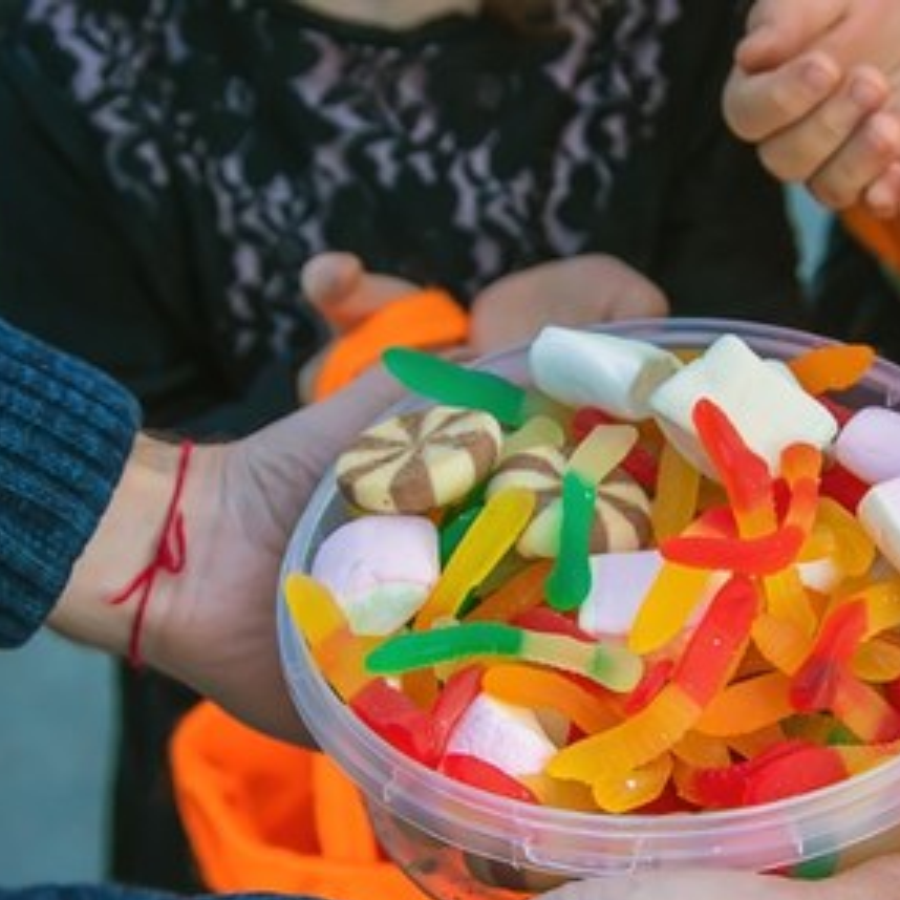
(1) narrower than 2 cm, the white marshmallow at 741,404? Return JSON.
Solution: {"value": false}
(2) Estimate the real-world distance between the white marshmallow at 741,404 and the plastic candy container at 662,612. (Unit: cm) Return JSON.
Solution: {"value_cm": 5.7}
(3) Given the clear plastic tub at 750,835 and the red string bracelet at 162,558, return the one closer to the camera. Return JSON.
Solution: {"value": "clear plastic tub"}
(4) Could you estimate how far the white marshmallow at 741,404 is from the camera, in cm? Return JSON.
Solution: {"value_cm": 74.1}
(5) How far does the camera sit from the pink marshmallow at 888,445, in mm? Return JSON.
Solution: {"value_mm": 755}
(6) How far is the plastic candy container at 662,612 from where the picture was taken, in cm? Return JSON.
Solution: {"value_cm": 72.2}
